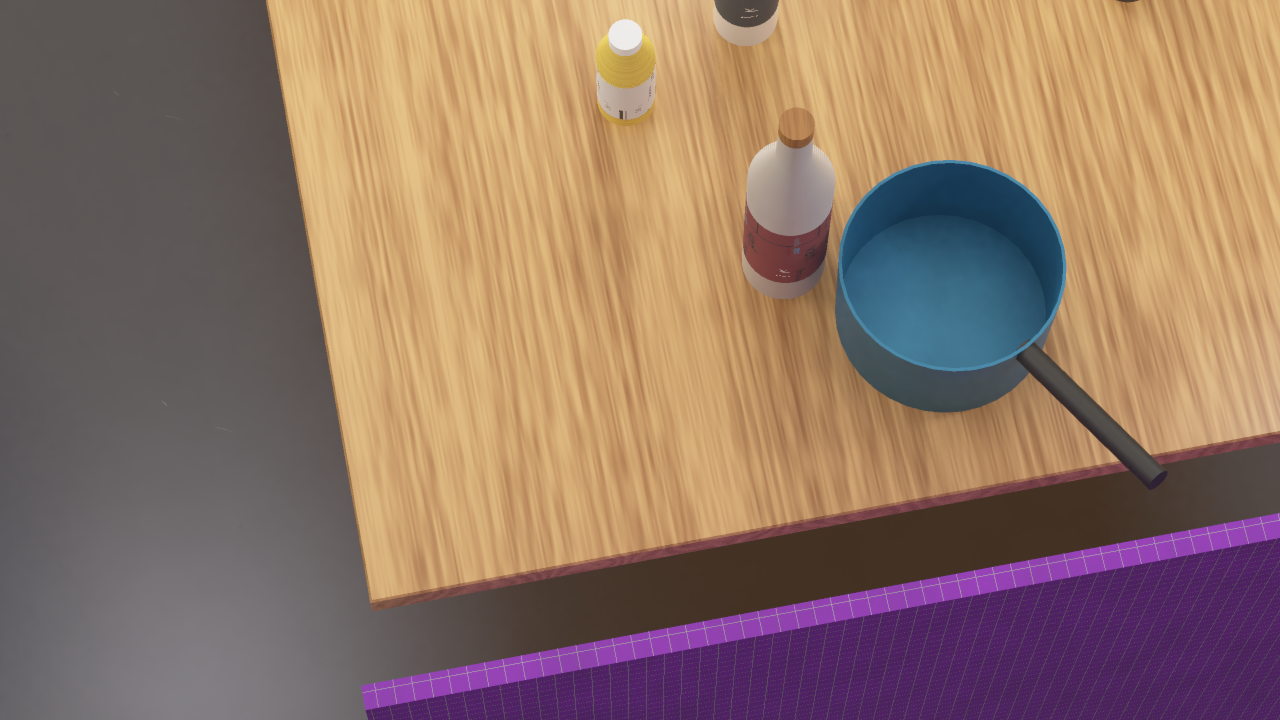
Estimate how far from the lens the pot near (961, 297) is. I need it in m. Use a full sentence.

Along the camera's viewing axis, the pot near (961, 297) is 3.11m out.

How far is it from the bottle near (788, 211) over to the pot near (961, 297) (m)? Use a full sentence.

Measured in 3D, the distance from the bottle near (788, 211) to the pot near (961, 297) is 0.25m.

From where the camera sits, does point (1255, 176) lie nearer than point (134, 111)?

Yes

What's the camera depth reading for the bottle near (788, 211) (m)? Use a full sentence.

The camera's distance to the bottle near (788, 211) comes out to 2.94m.

